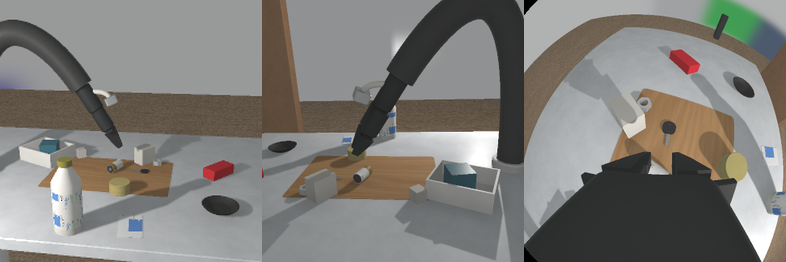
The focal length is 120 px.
Q: what is distance between the key seen at <669, 130> and the cylinder seen at <733, 166>
Use centimeters.
A: Roughly 13.4 cm.
Q: what is distance between the nut seen at <645, 102> and the block seen at <628, 114>
Use centimeters.
A: Roughly 7.6 cm.
Q: what is distance between the card seen at <769, 156> and the bowl seen at <743, 87>
Use centimeters.
A: Roughly 22.9 cm.
Q: what is distance between pixel <722, 80> and pixel <579, 67>
Use centimeters.
A: Roughly 46.4 cm.
